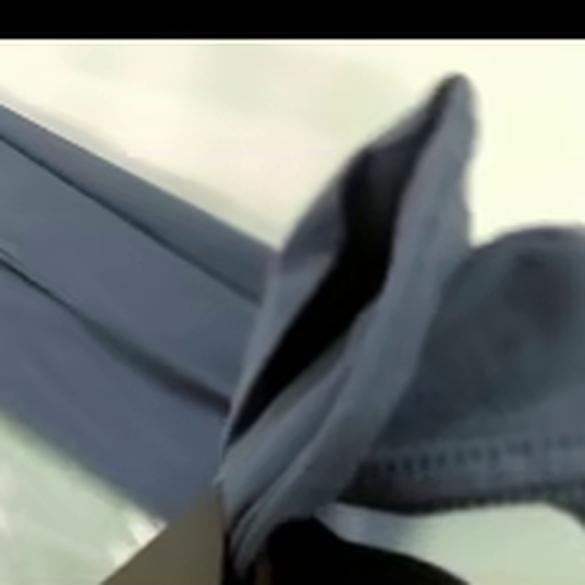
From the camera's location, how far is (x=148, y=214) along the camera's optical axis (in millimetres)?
410

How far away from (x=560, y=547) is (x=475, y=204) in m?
0.17

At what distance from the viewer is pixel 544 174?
0.39 m

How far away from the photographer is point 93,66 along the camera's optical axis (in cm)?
43.1

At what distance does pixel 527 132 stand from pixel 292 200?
120mm

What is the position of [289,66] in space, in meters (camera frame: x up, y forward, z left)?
(0.118, 0.407, 0.002)

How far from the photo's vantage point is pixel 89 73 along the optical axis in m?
0.43

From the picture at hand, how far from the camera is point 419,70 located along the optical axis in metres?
0.40

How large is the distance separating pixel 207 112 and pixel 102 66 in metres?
0.07

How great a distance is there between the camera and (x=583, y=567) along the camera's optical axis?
365mm

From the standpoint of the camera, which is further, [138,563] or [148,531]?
[148,531]

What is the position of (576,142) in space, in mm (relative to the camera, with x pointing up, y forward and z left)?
(72, 384, -137)

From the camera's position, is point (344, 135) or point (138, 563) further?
point (344, 135)

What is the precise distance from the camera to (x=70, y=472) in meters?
0.41

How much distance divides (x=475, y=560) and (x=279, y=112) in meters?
0.25

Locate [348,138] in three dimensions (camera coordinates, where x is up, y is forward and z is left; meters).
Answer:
(0.079, 0.400, -0.028)

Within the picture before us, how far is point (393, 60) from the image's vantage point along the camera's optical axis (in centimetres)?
40.1

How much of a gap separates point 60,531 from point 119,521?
3.7cm

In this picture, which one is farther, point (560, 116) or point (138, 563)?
point (560, 116)

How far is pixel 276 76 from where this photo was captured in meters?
0.41

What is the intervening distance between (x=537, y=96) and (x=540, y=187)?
0.04m
